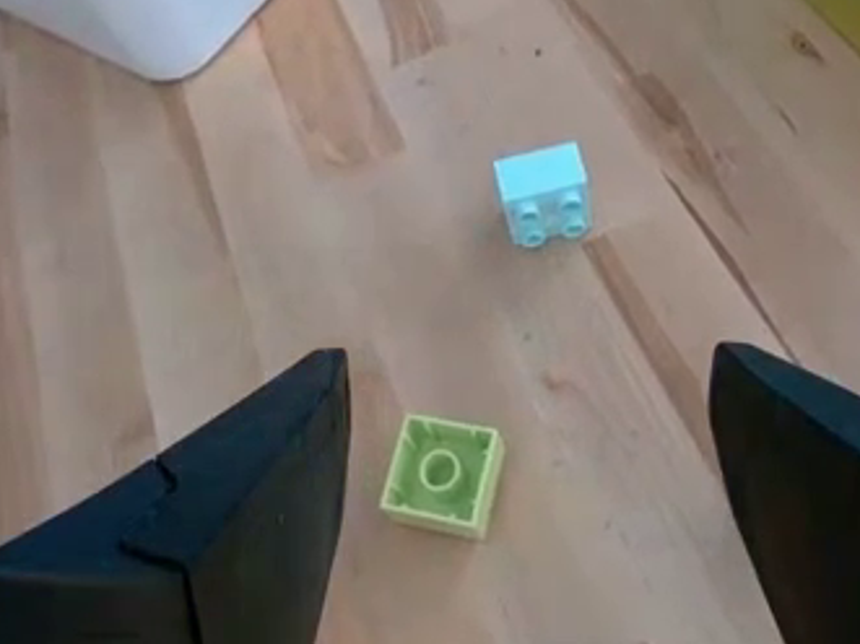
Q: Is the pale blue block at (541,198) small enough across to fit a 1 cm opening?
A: no
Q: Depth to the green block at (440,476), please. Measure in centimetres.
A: approx. 27.4 cm
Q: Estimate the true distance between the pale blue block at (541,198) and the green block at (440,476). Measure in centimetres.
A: approx. 10.5 cm
